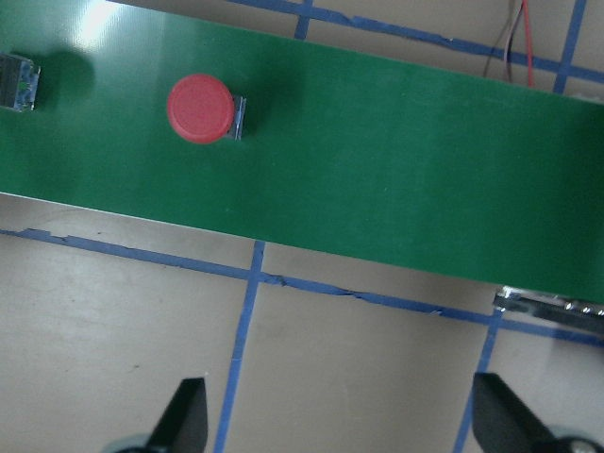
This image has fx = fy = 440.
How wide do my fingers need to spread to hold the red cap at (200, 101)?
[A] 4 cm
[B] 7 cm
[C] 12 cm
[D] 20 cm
A
